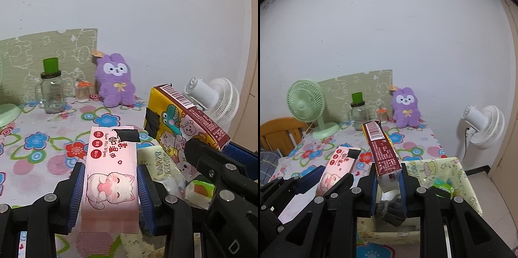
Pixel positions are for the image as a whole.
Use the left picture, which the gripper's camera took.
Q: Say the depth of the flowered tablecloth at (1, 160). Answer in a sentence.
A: The range from the camera to the flowered tablecloth at (1, 160) is 13.4 inches.
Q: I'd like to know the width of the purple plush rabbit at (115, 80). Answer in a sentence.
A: The true width of the purple plush rabbit at (115, 80) is 5.1 inches.
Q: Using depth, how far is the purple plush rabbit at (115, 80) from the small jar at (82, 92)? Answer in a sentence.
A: A string stretched from the purple plush rabbit at (115, 80) to the small jar at (82, 92) would measure 5.3 inches.
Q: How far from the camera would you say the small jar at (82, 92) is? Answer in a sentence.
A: The z-distance from the camera to the small jar at (82, 92) is 23.7 inches.
